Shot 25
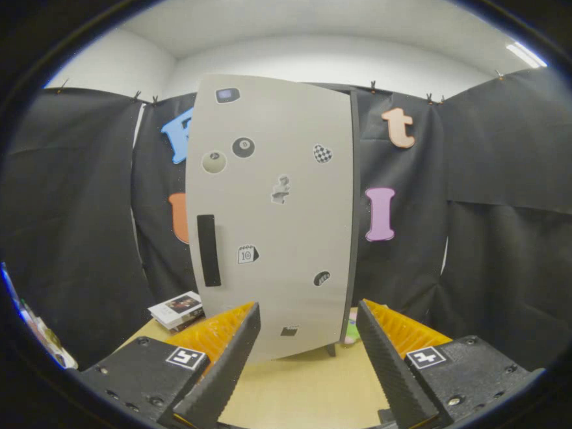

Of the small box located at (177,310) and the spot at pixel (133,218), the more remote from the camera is the spot at pixel (133,218).
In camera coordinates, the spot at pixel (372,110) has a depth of 99.6 cm.
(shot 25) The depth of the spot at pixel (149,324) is 64.3 cm.
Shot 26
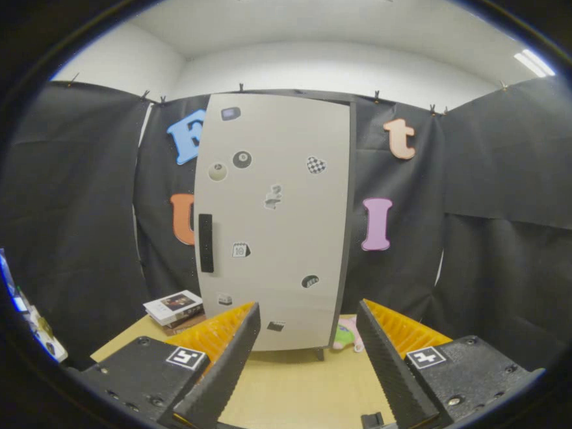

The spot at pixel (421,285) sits 103.7 cm from the camera.
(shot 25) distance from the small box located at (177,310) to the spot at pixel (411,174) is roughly 133.7 cm
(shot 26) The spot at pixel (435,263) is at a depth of 102.2 cm.
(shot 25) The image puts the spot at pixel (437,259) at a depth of 101.7 cm.
